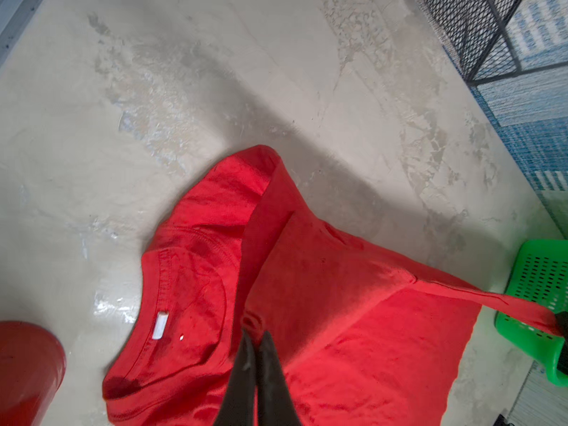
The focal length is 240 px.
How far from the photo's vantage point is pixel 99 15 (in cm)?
17.9

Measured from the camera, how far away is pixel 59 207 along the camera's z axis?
0.188m

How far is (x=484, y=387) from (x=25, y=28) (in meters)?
0.926

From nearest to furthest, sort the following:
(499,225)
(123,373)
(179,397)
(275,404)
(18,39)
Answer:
(275,404) → (18,39) → (123,373) → (179,397) → (499,225)

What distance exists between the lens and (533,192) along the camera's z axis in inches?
21.39

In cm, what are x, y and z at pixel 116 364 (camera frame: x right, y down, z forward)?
(-17.2, 14.6, 23.0)

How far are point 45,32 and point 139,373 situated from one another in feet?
1.007

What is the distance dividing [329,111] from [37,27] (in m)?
0.281

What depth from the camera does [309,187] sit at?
300 millimetres

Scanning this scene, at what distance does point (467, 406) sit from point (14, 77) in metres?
0.883

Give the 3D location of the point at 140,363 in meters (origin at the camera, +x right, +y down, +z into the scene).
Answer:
(-0.152, 0.149, 0.239)

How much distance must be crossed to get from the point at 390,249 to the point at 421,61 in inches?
9.85

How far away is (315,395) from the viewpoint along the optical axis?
36.1 cm

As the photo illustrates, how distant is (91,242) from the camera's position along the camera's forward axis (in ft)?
0.668

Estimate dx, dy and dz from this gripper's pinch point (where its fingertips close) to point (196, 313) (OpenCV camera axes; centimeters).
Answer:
(-8.6, 5.4, 16.0)

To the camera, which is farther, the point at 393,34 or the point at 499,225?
the point at 499,225

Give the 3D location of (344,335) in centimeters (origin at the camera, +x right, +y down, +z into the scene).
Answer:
(8.6, 16.7, 36.5)

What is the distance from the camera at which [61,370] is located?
204 millimetres

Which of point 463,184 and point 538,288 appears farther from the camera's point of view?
point 538,288

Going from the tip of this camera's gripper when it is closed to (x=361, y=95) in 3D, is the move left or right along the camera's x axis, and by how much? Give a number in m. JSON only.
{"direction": "right", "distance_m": 0.108}

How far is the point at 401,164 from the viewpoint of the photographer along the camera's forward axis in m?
0.363

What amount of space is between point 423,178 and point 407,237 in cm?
8.8

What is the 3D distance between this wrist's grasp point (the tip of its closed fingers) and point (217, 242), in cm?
16.9

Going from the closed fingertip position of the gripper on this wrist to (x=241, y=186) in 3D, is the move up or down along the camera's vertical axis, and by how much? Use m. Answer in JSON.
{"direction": "up", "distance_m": 0.076}

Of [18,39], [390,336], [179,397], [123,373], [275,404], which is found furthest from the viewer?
[390,336]

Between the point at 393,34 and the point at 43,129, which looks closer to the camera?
the point at 43,129

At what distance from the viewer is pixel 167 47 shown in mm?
205
